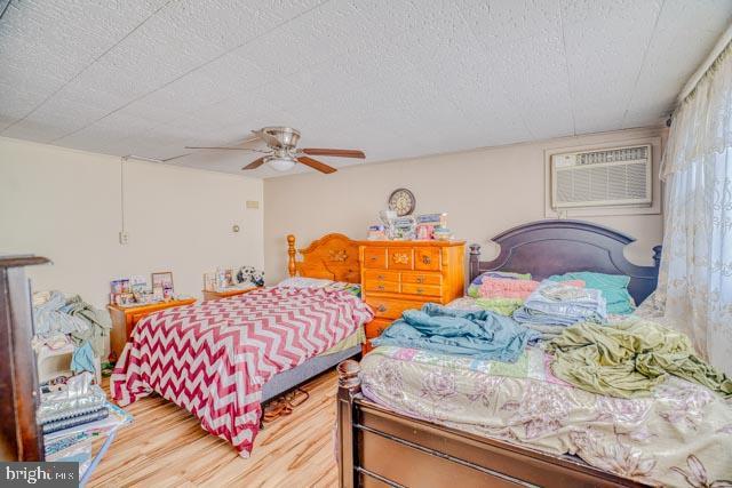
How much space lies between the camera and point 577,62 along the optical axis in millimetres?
1696

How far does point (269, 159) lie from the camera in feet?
8.84

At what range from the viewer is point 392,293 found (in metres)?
3.43

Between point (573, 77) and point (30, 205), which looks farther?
point (30, 205)

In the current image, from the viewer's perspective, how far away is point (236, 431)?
2053mm

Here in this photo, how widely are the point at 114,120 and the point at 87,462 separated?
236 centimetres

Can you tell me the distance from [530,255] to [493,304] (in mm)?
872

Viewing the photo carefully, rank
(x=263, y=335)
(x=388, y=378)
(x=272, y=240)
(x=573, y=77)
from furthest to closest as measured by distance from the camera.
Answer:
(x=272, y=240) > (x=263, y=335) > (x=573, y=77) > (x=388, y=378)

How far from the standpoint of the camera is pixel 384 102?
7.18 ft

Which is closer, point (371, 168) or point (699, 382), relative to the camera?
point (699, 382)

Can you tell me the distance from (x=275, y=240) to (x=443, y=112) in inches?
137

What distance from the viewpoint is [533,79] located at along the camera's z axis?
1886 millimetres

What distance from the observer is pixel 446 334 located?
5.51ft

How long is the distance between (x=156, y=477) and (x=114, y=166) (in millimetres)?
3161

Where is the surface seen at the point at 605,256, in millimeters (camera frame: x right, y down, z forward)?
(2055, 108, 2775)

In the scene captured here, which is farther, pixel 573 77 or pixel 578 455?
pixel 573 77

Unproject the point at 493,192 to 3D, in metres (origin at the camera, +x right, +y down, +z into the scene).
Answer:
(1.33, -0.54, 3.37)

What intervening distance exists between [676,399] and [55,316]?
4.12m

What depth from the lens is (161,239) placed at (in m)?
3.93

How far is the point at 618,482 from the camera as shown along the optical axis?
3.38 feet

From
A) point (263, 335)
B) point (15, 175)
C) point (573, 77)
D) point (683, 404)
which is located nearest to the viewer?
point (683, 404)

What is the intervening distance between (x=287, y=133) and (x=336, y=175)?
1.78 meters

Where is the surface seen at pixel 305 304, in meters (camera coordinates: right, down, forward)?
(-0.58, 0.59, 3.13)
